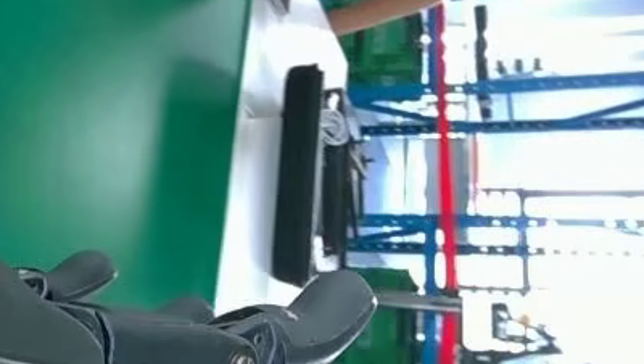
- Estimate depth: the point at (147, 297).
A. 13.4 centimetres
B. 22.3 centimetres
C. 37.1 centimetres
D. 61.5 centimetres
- D. 61.5 centimetres
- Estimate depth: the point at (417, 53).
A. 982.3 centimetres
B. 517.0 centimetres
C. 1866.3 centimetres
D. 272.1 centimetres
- D. 272.1 centimetres
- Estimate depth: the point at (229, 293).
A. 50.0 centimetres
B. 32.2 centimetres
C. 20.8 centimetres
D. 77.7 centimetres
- D. 77.7 centimetres
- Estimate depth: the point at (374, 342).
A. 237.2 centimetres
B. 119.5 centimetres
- A. 237.2 centimetres
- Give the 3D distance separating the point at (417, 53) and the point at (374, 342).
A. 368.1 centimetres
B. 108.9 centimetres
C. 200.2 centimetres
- B. 108.9 centimetres
